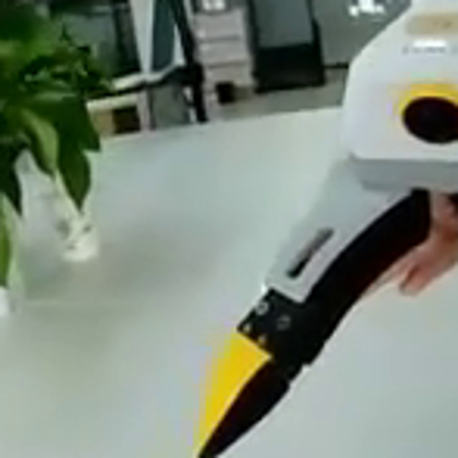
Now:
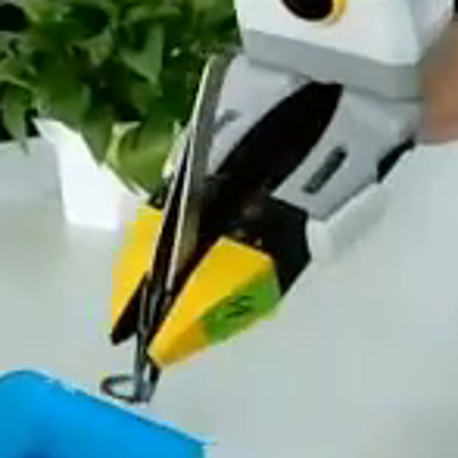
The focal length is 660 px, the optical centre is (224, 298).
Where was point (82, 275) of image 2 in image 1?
out of view
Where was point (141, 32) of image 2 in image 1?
out of view
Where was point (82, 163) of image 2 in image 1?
out of view
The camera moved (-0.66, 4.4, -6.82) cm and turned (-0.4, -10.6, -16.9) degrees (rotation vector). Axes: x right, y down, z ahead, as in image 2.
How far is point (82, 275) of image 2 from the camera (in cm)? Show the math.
Same point in image 1: out of view, so can't triangulate
Depth ≈ 61.2 cm
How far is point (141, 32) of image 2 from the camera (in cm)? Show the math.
Same point in image 1: out of view, so can't triangulate
Depth ≈ 59.2 cm
